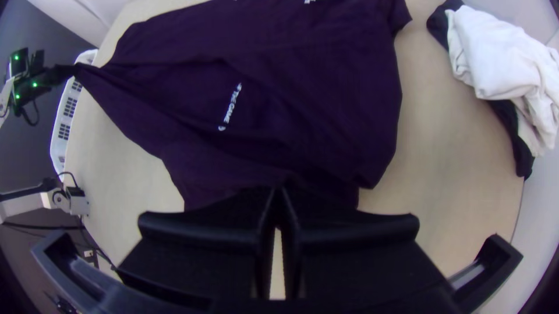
Question: Tell me the depth offset from the surface at (218, 121) to the surface at (156, 38). Use cm.
Answer: 8.0 centimeters

Question: What's the camera's distance to the surface at (249, 151)? Use cm.
Answer: 22.2 centimeters

Question: How far from the camera would you say the surface at (133, 202) is? Use cm.
Answer: 27.6 centimeters

Question: Tell me the distance from the viewpoint to the surface at (371, 145). Use cm.
Answer: 18.1 centimeters

Question: What's the distance from my viewpoint to the surface at (443, 129)? Use cm.
Answer: 19.6 centimeters

Question: What's the range from the camera to the surface at (121, 171)? Use cm.
Answer: 29.6 centimeters

Question: Please give distance of the surface at (156, 38) from the surface at (121, 171). Use cm.
Answer: 28.3 centimeters

Question: Not the pixel distance, the real one: how far is the surface at (371, 145) from the surface at (218, 121)? Use cm.
Answer: 18.3 centimeters

